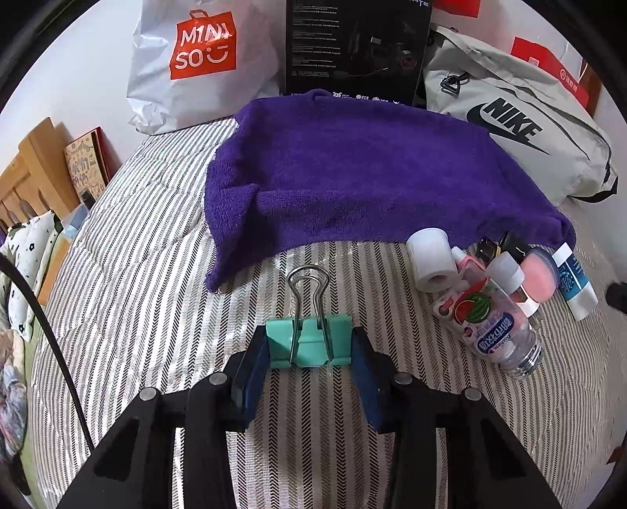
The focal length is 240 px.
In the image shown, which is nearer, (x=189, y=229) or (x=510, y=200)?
(x=189, y=229)

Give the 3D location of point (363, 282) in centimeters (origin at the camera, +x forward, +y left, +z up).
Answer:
(14.6, -3.3, -0.7)

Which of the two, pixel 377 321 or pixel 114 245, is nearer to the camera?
pixel 377 321

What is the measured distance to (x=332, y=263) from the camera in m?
0.15

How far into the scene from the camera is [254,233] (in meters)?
0.14

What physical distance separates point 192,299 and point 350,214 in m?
0.11

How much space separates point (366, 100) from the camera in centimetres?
24.6

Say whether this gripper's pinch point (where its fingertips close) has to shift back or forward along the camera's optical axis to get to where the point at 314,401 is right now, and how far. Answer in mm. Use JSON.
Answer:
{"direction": "back", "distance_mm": 23}

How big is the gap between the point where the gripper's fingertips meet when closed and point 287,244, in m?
0.06

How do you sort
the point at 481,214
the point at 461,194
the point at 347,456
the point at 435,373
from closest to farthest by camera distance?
1. the point at 347,456
2. the point at 435,373
3. the point at 481,214
4. the point at 461,194

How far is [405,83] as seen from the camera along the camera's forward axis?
27.2cm

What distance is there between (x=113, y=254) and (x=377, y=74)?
1.349 ft

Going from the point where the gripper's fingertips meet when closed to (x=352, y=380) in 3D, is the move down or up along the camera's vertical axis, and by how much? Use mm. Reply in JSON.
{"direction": "down", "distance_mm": 21}

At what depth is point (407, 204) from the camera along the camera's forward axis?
13.6 centimetres

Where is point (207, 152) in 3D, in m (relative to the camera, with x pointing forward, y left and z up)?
(0.232, 0.117, 0.136)

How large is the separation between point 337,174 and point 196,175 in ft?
0.46

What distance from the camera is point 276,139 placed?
0.740 feet

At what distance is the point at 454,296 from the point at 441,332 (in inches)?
1.01

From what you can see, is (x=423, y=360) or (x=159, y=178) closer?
(x=423, y=360)

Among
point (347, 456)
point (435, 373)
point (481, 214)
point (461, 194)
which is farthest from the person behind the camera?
point (461, 194)

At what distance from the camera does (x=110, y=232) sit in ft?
0.55

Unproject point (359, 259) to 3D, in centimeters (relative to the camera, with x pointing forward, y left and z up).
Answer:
(15.6, -3.2, 0.8)

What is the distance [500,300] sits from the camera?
3.94 inches

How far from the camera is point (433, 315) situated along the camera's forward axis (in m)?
0.13

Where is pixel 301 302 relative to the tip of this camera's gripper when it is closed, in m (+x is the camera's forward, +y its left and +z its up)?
(0.007, 0.004, 0.017)

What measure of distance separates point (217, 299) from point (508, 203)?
0.30m

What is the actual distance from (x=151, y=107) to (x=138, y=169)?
0.11 m
